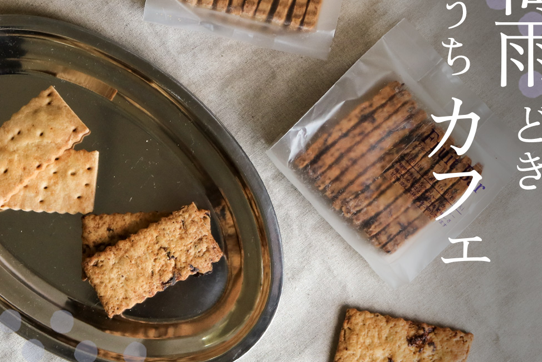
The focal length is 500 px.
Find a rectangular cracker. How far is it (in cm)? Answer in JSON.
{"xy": [153, 259], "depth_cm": 25.3}
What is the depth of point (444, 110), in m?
0.259
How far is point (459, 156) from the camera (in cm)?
25.5
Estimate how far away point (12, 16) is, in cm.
24.8
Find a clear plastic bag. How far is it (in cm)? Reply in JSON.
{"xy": [394, 154], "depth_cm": 25.3}
